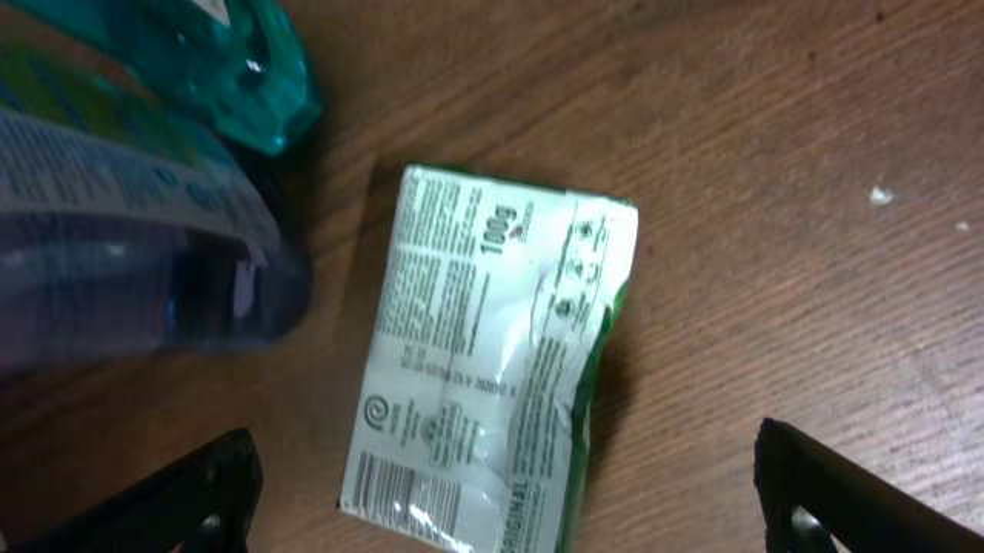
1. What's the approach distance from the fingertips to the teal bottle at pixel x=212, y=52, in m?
0.051m
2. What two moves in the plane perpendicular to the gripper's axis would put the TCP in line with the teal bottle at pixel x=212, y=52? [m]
left: 0.063m, up: 0.070m
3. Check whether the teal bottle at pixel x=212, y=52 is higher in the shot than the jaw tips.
yes
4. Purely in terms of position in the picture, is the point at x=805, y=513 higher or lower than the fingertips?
lower
